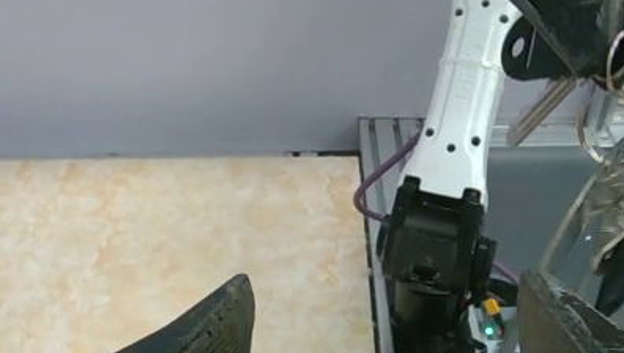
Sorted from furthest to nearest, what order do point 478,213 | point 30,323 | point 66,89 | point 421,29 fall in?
point 66,89 > point 421,29 > point 30,323 > point 478,213

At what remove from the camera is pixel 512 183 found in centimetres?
74.6

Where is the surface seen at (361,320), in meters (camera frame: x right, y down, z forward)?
(0.046, 0.129, 0.606)

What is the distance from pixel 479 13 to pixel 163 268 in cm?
37.3

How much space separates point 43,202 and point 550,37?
66.1cm

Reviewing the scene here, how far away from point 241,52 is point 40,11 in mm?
211

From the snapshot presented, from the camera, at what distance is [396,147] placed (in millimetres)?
797

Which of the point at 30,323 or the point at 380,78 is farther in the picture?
the point at 380,78

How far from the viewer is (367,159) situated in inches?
30.79

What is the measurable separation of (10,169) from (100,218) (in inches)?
5.62

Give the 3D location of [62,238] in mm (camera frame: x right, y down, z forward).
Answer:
(-242, 62, 696)

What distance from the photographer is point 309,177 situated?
0.762 meters

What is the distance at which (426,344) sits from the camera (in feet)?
1.828

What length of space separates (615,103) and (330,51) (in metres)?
0.352

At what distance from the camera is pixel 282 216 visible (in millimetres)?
713

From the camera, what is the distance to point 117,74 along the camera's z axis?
801 millimetres

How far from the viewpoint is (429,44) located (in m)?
0.775

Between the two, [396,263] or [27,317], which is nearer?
[396,263]

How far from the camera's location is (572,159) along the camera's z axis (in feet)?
2.540

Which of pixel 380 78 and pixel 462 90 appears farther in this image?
pixel 380 78

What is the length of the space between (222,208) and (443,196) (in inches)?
11.80

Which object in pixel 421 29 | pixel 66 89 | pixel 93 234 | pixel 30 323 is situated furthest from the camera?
pixel 66 89

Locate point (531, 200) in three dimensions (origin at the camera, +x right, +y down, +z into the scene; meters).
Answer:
(0.241, 0.027, 0.722)
